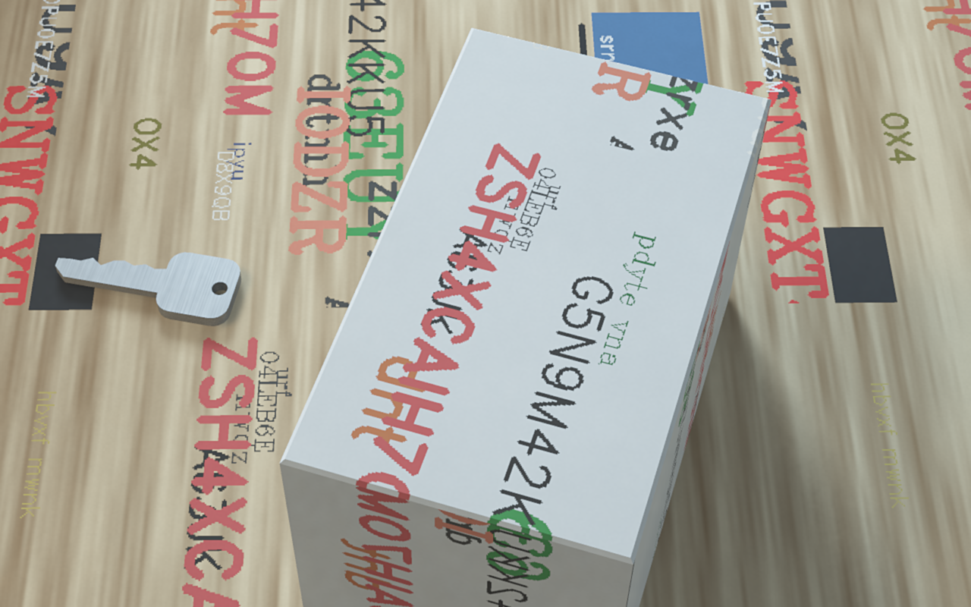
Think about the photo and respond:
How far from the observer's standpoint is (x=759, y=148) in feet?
1.27

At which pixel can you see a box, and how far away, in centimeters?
(526, 340), 34.5 centimeters

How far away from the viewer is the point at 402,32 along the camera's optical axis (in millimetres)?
491

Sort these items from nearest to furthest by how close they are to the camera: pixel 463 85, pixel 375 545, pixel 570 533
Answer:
pixel 570 533, pixel 375 545, pixel 463 85

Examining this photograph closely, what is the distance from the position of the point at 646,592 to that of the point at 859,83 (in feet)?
0.54

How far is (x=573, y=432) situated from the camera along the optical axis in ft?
1.09

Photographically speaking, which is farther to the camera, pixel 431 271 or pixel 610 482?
pixel 431 271

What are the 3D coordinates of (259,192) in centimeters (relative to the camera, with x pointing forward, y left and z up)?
(45.8, 5.8, 2.9)

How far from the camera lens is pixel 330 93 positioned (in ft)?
1.57

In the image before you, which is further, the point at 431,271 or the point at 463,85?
the point at 463,85

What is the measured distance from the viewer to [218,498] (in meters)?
0.41

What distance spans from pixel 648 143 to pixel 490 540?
3.77 inches

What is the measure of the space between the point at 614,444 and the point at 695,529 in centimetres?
8.0

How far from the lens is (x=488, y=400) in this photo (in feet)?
1.10

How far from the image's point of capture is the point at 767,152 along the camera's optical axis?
0.47 meters

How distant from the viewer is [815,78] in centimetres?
48.3

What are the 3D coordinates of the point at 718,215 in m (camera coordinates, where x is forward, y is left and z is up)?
(0.363, -0.047, 0.018)

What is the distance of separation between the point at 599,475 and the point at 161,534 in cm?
12.1
